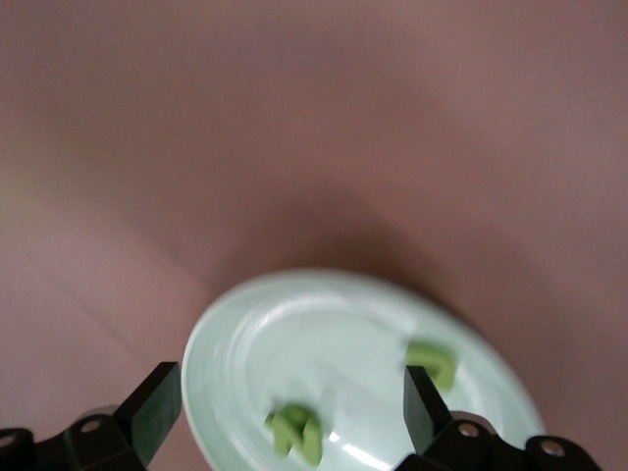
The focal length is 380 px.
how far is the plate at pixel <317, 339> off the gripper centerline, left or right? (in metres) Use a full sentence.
The TCP must translate sideways to align with the plate at pixel <317, 339>, by 0.010 m to the right.
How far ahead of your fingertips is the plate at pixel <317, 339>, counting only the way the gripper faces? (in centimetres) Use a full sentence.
In the gripper's forward direction, the gap from the tips to the plate at pixel <317, 339> measures 4.1 cm.
